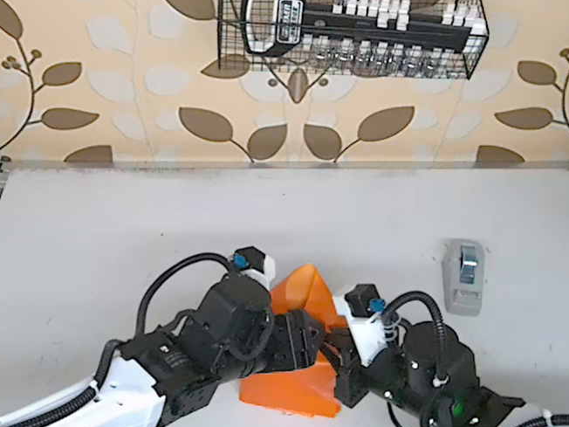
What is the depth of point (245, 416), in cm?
92.2
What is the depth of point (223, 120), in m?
1.185
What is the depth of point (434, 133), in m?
1.200
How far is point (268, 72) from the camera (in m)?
1.107
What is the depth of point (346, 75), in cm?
113.0
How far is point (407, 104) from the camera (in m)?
1.158
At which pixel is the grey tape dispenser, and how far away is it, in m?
(463, 259), 1.019 m
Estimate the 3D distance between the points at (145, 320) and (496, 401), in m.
0.388
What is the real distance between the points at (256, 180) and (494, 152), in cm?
46.4
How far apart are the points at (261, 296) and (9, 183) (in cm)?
73.8
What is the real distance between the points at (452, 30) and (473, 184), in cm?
46.2
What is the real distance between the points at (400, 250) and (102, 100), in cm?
58.6
